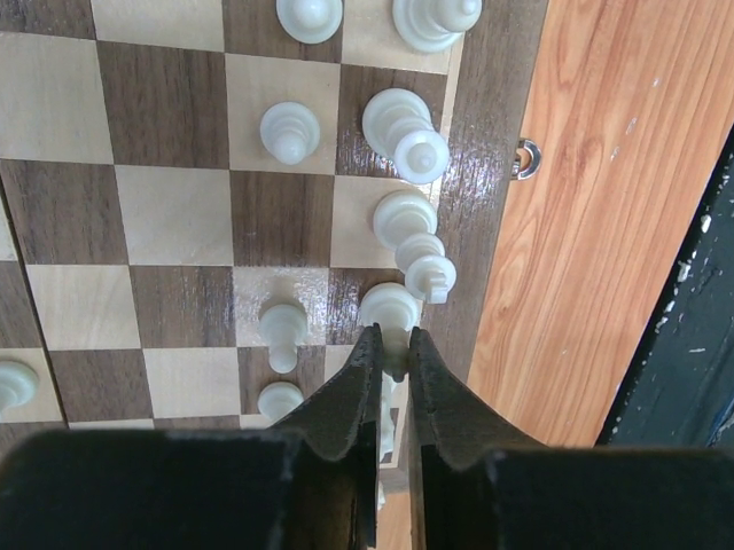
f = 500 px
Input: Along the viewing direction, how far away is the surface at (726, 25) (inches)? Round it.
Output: 6 inches
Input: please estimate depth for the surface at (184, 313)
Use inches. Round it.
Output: 6 inches
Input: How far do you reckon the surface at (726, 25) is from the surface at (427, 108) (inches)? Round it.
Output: 5 inches
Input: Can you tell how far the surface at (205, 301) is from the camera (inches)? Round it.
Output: 6 inches
